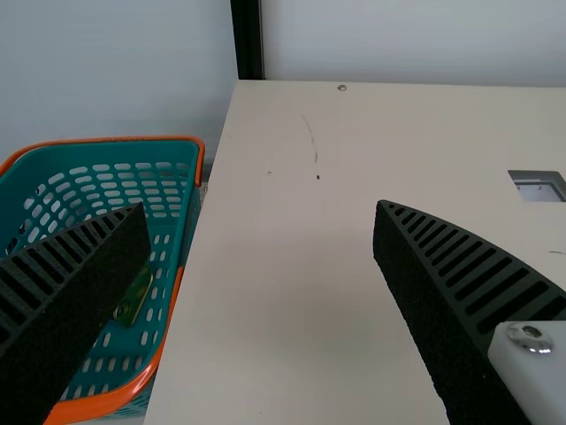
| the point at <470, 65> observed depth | 58.5 centimeters. |
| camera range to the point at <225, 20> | 52.2 centimeters. |
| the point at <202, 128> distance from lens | 67.4 centimeters. |
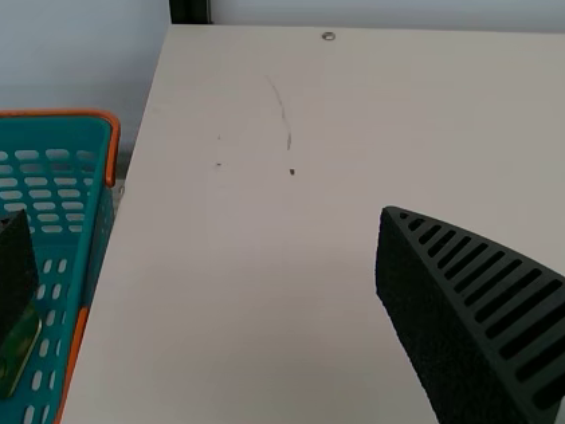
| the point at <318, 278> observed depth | 35.9 centimeters. |
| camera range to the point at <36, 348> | 47.0 centimeters. |
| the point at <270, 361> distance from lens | 31.5 centimeters. |
